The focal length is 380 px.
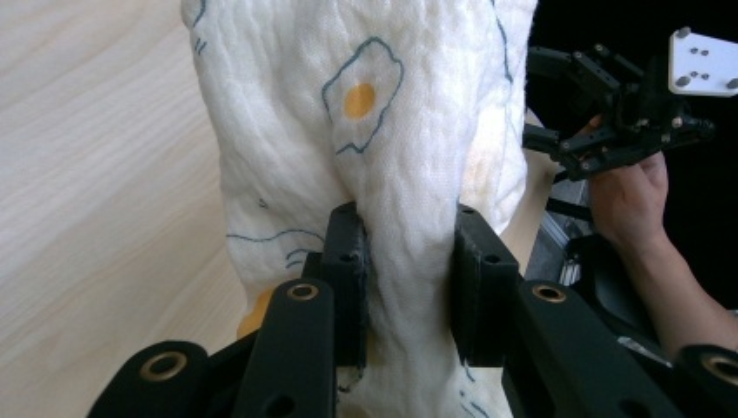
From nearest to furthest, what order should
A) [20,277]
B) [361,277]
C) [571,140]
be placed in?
1. [361,277]
2. [20,277]
3. [571,140]

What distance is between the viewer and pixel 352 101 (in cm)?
9.2

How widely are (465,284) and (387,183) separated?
0.092 feet

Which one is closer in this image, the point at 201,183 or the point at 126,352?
the point at 126,352

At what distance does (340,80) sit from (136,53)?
0.656 feet

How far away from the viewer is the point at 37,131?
0.190m

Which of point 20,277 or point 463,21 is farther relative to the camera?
point 20,277

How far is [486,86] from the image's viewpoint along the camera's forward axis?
97 millimetres

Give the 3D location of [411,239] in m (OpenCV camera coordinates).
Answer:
(0.010, 0.007, 0.085)

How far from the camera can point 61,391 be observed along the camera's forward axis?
0.169 meters

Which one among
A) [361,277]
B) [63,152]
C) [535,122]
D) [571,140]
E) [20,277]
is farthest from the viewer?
[535,122]

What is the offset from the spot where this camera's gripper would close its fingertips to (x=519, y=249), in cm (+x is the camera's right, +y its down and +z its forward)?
(13.9, 3.3, 25.9)

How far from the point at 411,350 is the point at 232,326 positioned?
155mm

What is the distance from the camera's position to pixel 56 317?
0.175 m

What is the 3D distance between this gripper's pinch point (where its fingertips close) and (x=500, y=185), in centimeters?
3.4

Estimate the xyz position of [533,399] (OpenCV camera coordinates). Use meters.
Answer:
(0.029, 0.034, 0.067)

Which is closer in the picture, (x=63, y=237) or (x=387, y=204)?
(x=387, y=204)

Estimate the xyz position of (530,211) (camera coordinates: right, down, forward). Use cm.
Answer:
(17.0, 0.2, 39.9)

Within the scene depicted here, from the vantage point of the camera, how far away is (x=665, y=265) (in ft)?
1.281

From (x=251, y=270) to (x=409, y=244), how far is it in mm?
55

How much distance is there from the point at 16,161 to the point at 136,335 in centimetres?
10.3

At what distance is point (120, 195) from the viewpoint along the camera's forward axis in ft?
0.662

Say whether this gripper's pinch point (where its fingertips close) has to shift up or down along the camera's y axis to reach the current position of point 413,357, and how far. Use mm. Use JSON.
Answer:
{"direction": "down", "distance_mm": 28}

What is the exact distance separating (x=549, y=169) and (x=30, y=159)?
45.7cm

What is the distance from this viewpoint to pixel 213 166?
0.232m

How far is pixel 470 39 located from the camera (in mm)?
84

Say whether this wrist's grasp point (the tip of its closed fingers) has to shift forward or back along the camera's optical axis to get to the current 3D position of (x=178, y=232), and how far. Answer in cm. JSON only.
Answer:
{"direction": "forward", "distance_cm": 9.8}
